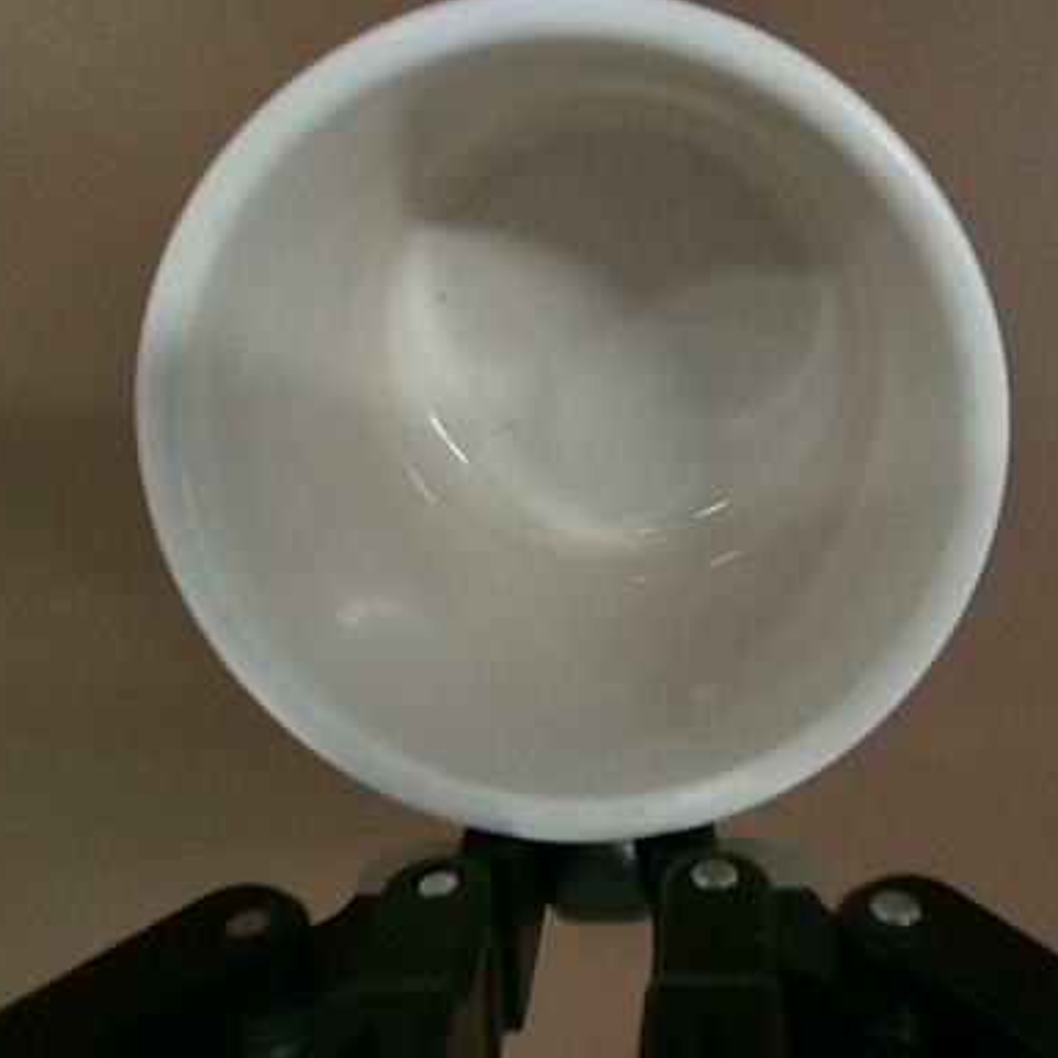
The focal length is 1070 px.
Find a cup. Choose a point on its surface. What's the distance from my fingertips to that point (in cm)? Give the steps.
Where the fingertips would meet: pixel (603, 789), depth ≈ 16.4 cm
Cup: pixel (571, 403), depth ≈ 20.1 cm
Ahead = object depth - fingertip depth = 20.1 - 16.4 = 3.7 cm
Right of the fingertips ≈ -0.8 cm
Down from the fingertips ≈ -5.9 cm
Distance = √(ahead² + right² + down²) = √(3.7² + (-0.8)² + (-5.9)²) = 7.0 cm
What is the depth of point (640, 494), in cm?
20.2
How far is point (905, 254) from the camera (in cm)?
13.5
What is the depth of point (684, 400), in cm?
20.1
